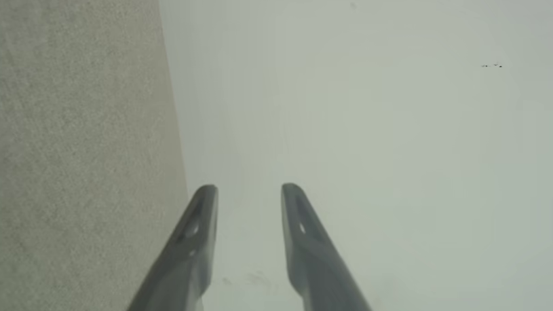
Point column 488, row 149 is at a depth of 65 centimetres.
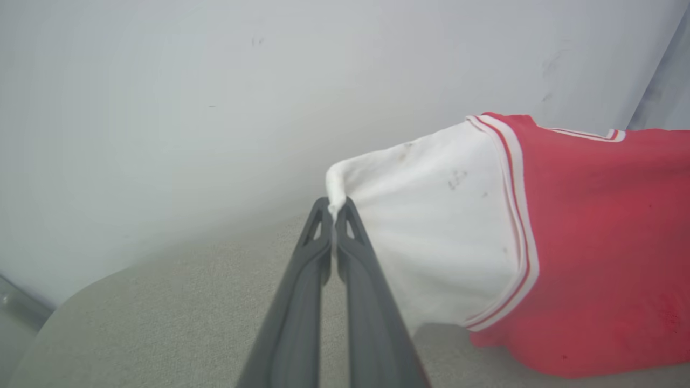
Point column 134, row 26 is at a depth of 37 centimetres.
